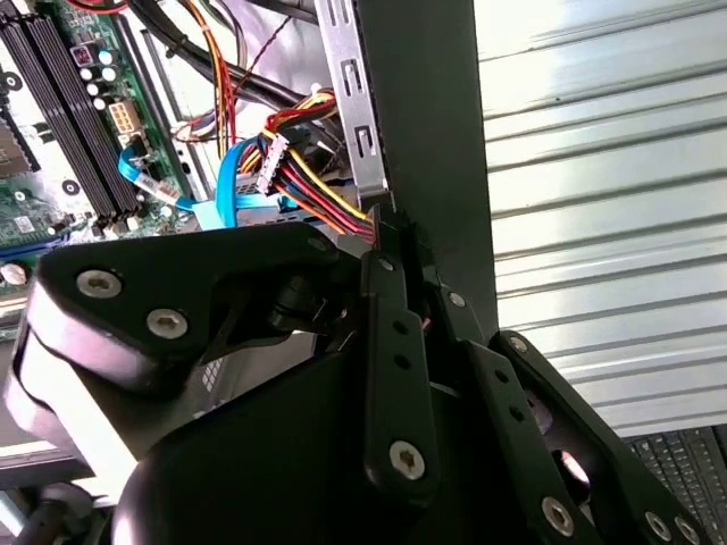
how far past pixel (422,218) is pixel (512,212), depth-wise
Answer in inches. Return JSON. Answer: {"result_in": 7.4}
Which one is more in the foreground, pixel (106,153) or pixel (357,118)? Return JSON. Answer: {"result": "pixel (357,118)"}
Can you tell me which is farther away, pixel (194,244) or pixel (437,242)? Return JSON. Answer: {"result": "pixel (437,242)"}
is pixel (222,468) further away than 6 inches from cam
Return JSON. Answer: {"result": false}
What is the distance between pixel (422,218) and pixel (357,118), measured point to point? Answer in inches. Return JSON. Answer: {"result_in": 1.7}
